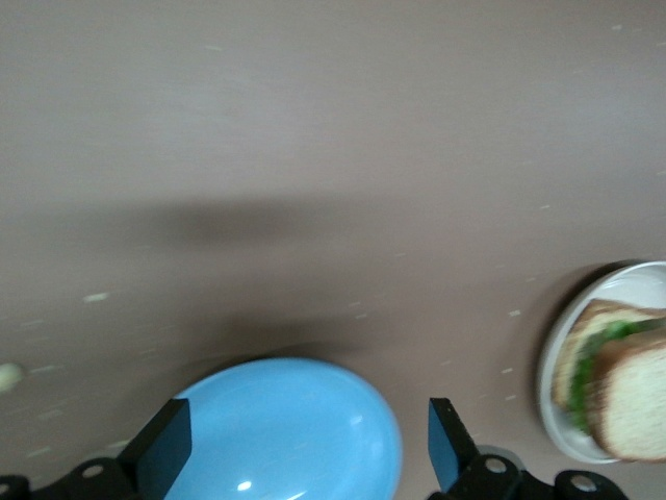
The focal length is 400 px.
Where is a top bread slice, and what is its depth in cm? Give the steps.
Location: (628, 395)
Edges: (626, 338), (626, 459)
Size in the image = 459 − 338 = 121 px
Real size ≈ 10.1 cm
Distance from the camera = focal length × real size / size in the image = 400 × 10.1 / 121 = 33.4 cm
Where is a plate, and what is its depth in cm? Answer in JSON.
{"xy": [639, 285], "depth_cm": 37.7}
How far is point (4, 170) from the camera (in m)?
0.23
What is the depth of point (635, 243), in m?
0.37
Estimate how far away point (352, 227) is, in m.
0.30
